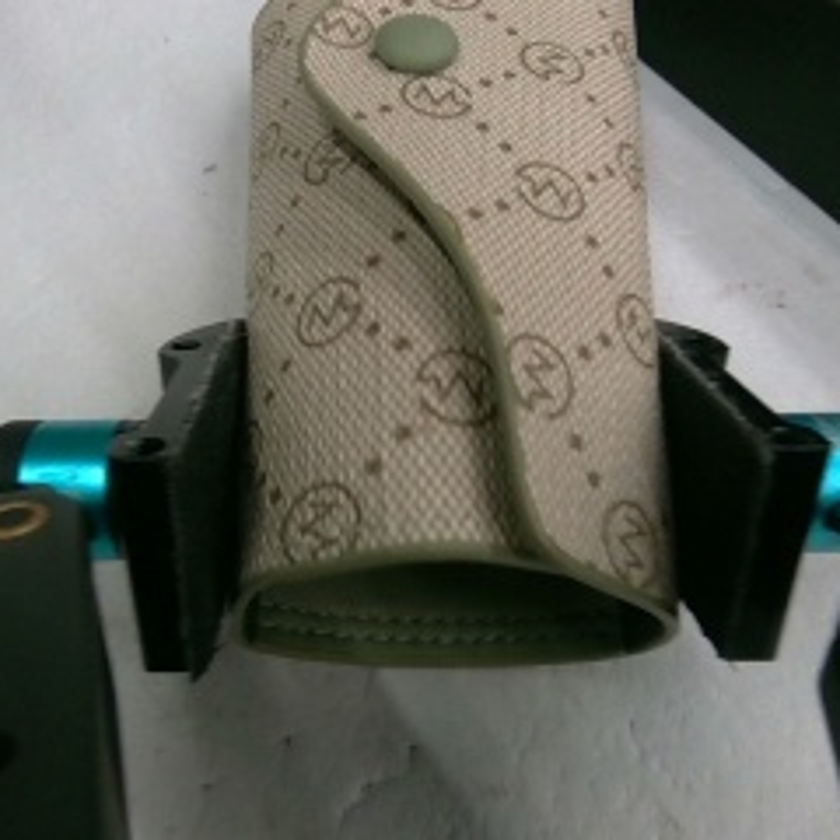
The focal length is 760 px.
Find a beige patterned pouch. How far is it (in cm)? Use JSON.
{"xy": [460, 526], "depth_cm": 7.2}
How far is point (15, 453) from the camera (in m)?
0.08
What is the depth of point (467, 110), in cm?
8.7
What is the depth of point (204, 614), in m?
0.08
